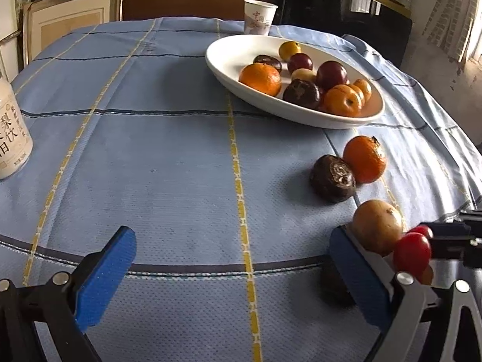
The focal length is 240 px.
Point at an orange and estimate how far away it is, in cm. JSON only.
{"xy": [262, 78], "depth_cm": 23.3}
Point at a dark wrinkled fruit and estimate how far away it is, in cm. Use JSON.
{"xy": [331, 177], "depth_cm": 17.9}
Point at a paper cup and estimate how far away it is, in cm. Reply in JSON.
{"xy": [258, 13], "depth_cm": 42.4}
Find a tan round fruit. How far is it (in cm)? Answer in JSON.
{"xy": [376, 221], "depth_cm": 14.1}
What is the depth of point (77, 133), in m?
0.21
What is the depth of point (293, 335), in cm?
11.2
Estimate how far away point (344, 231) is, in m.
0.10
